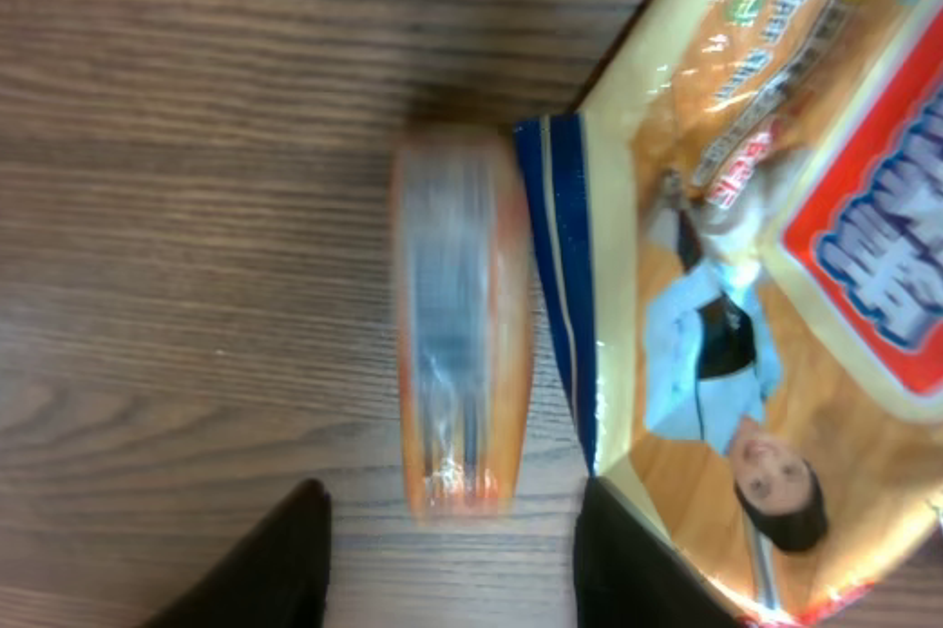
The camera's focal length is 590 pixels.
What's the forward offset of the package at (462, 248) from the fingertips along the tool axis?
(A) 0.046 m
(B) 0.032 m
(B)
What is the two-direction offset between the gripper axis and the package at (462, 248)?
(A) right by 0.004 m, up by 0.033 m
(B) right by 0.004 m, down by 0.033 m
(A)
